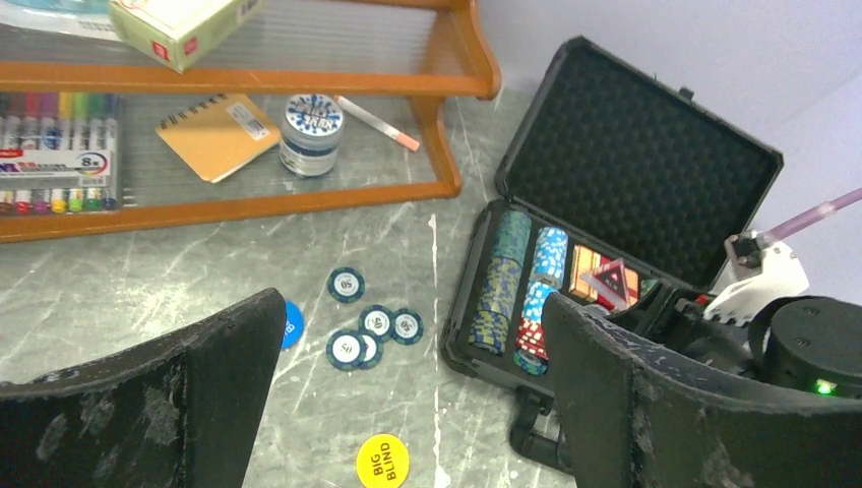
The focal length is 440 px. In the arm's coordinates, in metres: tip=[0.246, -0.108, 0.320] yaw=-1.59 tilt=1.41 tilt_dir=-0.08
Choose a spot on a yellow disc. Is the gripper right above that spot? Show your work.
Yellow disc: at (382, 460)
Going straight down, the gripper lands at: (300, 419)
Gap right in the image ≈ 0.081 m
Gap up in the image ≈ -0.030 m
Image right, in the arm's axes = (cos(yaw), sin(yaw)) = (cos(-1.59), sin(-1.59)) = (-0.019, -1.000)
Image up, in the arm's axes = (-sin(yaw), cos(yaw)) = (1.000, -0.019)
Move = gap right × image right + gap up × image up = 0.081 × (-0.019, -1.000) + (-0.030) × (1.000, -0.019) = (-0.032, -0.080) m
Goal = tip + move = (0.246, -0.108) + (-0.032, -0.080) = (0.214, -0.188) m
Distance to move = √((-0.032)² + (-0.080)²) = 0.086 m
Lined up (within 0.02 m)? 0.086 ≥ 0.02, so no
